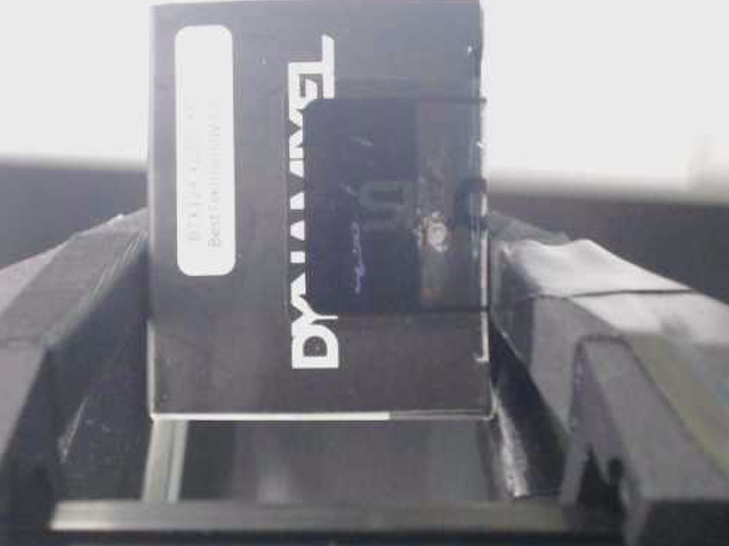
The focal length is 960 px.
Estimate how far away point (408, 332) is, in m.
0.135
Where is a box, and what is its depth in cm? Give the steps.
Pixel: (316, 185)
Opposite edges: (316, 0), (320, 418)
Span in pixels = √((320 - 316)² + (418 - 0)²) = 418 px
Physical span ≈ 6.0 cm
Distance from the camera = focal length × physical span / span in pixels = 960 × 6.0 / 418 = 13.8 cm
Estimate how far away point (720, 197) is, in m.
0.217
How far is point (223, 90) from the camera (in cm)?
13.9
